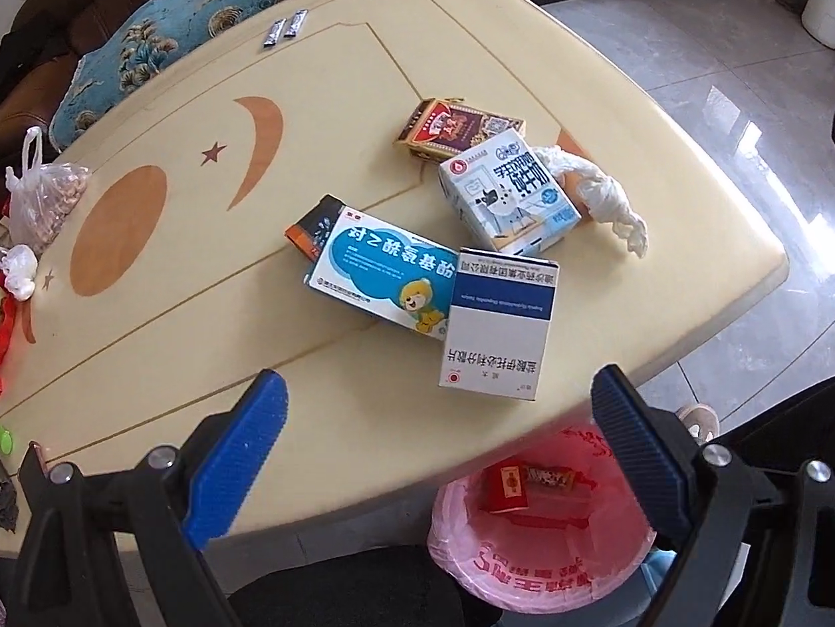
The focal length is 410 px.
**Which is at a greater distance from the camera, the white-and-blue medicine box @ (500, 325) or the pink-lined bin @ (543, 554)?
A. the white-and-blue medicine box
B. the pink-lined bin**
B. the pink-lined bin

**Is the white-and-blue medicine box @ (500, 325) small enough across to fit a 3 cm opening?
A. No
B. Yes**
A. No

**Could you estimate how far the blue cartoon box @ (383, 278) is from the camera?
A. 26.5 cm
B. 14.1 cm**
A. 26.5 cm

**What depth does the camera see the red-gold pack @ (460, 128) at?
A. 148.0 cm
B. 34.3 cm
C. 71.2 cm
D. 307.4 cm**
B. 34.3 cm

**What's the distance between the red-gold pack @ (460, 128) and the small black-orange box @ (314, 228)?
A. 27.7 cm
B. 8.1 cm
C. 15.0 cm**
C. 15.0 cm

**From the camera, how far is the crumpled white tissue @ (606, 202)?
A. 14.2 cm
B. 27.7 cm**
B. 27.7 cm

